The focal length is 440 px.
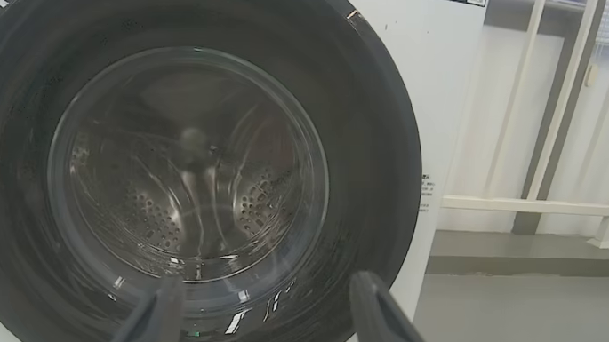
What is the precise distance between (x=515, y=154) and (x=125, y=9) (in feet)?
5.515

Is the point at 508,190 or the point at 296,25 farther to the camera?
the point at 508,190

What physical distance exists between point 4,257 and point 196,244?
210 millimetres

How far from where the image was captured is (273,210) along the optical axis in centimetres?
52.9

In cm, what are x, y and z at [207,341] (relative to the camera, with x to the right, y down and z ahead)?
(-11.5, 20.5, 48.7)

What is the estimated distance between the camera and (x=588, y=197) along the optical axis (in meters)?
1.877

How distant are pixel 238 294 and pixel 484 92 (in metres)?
1.407

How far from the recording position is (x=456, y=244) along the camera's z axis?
1.670 metres

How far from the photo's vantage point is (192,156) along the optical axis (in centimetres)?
49.8

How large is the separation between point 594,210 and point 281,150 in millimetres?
1802

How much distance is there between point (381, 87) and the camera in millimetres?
447

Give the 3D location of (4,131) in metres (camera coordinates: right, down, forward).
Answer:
(-0.282, -0.039, 0.396)

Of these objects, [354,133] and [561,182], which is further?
[561,182]

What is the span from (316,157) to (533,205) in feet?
5.181

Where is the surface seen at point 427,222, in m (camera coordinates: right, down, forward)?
(0.152, 0.066, 0.547)

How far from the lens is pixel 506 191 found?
1.800 metres

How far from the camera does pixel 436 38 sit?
0.502 meters

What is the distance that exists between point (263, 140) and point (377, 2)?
0.181 m

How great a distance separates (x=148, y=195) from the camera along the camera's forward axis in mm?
506

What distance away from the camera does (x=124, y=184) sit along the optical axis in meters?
0.497
